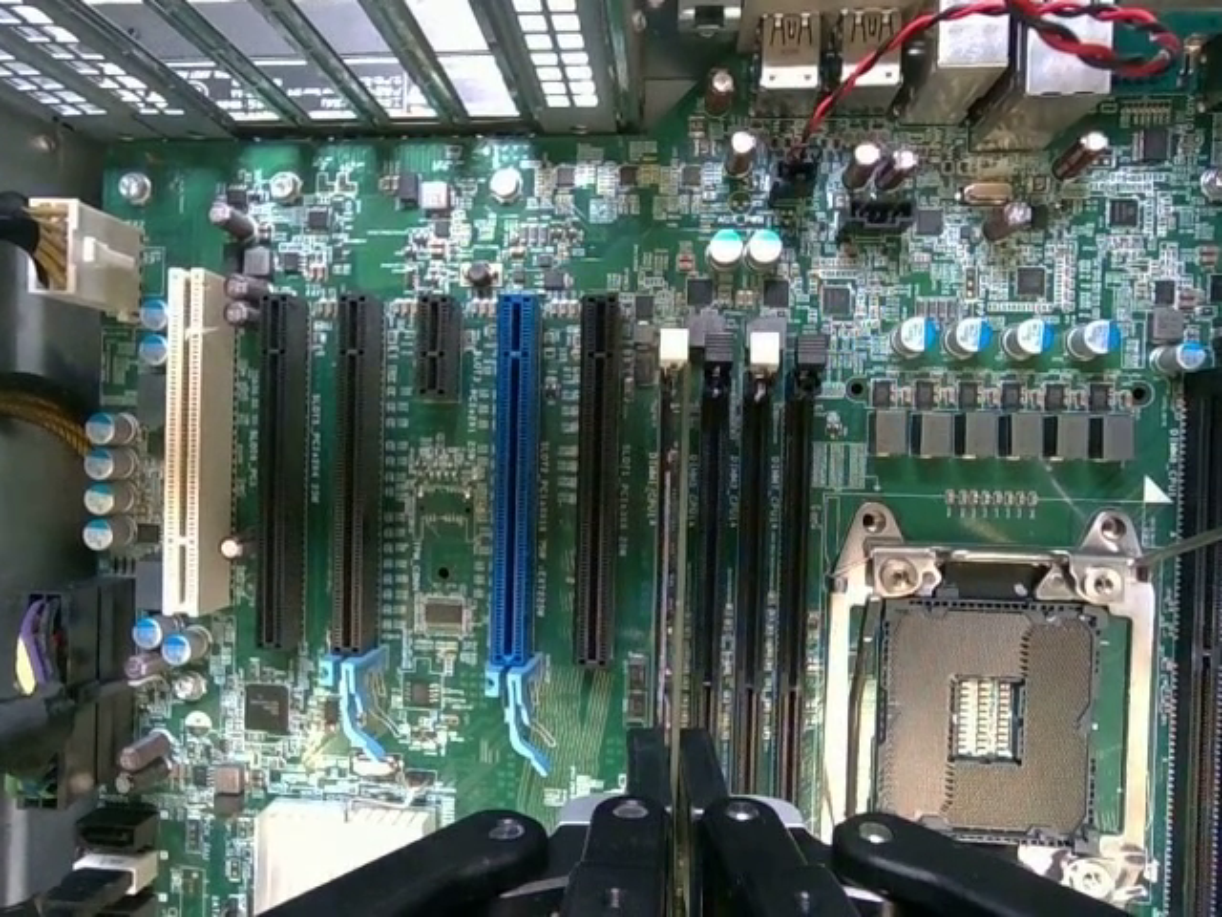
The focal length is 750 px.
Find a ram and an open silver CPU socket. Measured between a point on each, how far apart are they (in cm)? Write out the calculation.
Ram: pixel (673, 554), depth: about 18.7 cm
Open silver CPU socket: pixel (993, 707), depth: about 18.2 cm
Difference in the image plane: about 8.6 cm
Depth difference = 18.7 - 18.2 = 0.5 cm
Straight-line distance = sqrt(difference in the image plane^2 + depth difference^2) = sqrt(8.6^2 + 0.5^2) = 8.6 cm
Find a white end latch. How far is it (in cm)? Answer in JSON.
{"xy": [673, 346], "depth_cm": 17.1}
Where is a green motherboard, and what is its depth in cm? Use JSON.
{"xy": [438, 574], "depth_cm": 19.4}
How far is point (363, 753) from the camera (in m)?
0.196
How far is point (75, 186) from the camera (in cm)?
19.7
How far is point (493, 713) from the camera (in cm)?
19.3
